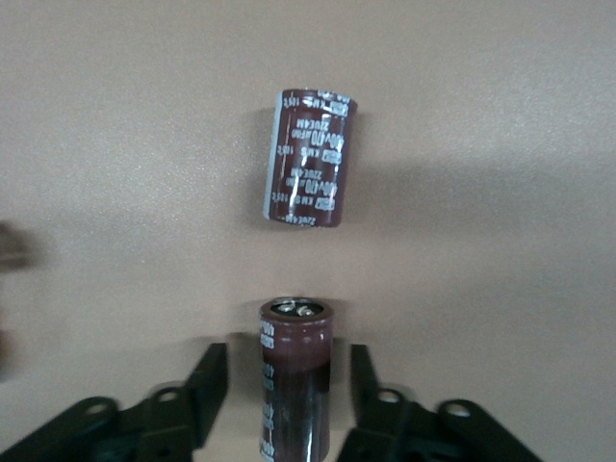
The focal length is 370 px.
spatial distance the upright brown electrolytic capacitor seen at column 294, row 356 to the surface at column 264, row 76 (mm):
111
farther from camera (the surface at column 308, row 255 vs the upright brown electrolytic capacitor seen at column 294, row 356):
surface at column 308, row 255
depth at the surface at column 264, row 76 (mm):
151
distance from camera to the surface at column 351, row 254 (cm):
16
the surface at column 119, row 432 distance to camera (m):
0.11
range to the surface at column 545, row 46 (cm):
15
